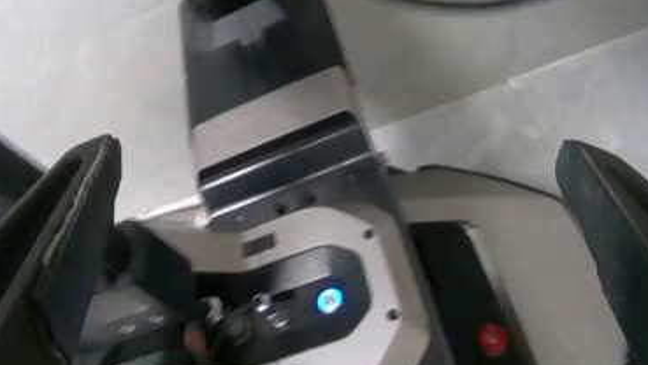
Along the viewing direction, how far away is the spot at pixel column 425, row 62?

I'd estimate 89.6 centimeters.

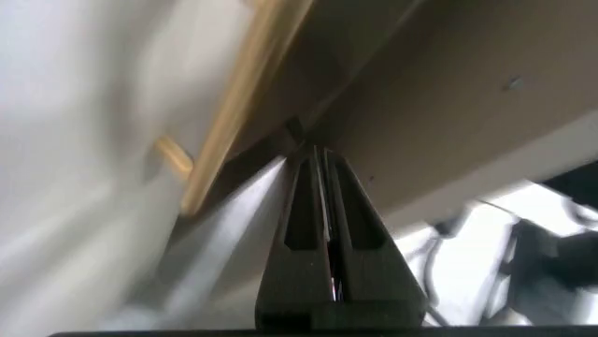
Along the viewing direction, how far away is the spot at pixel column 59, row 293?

I'd estimate 18.2 centimeters.

